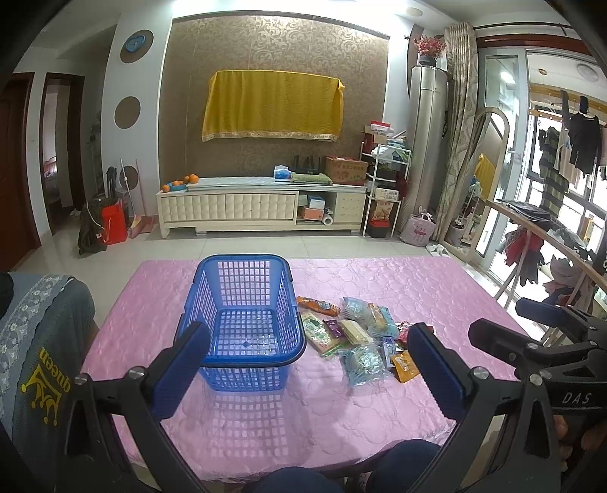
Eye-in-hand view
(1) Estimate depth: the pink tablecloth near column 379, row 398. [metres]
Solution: It's 0.34 m away.
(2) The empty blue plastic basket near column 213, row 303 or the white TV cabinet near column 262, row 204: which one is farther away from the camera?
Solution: I think the white TV cabinet.
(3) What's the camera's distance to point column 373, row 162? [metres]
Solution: I'd say 1.79 m.
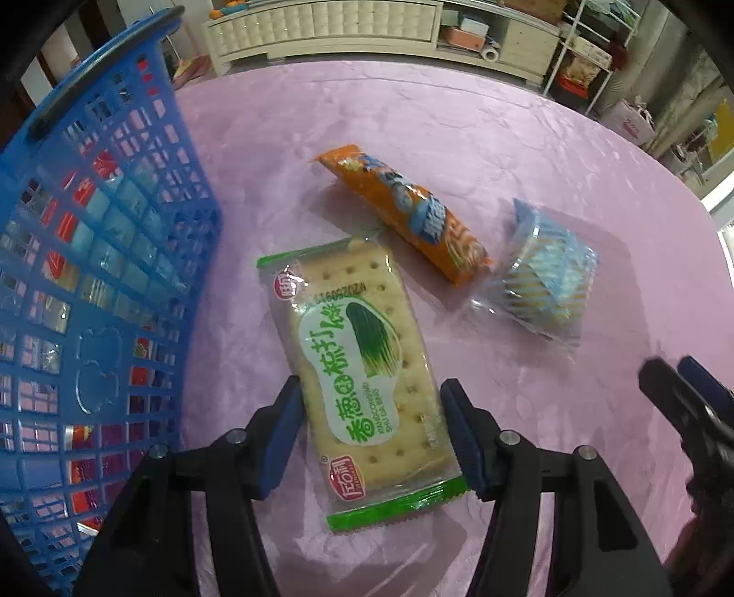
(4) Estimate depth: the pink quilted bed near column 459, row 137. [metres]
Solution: It's 0.16 m away.
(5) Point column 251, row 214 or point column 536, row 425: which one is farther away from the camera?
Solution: I think point column 251, row 214.
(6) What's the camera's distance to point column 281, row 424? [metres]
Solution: I'd say 0.08 m.
